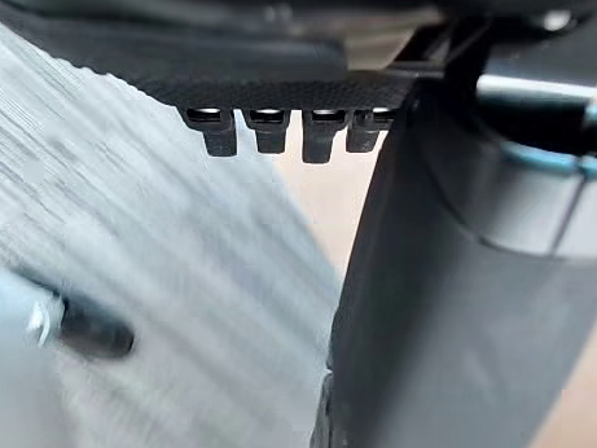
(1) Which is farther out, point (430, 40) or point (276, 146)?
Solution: point (276, 146)
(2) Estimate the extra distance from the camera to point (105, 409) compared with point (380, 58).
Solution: 47.7 cm
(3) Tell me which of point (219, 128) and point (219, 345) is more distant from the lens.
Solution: point (219, 345)
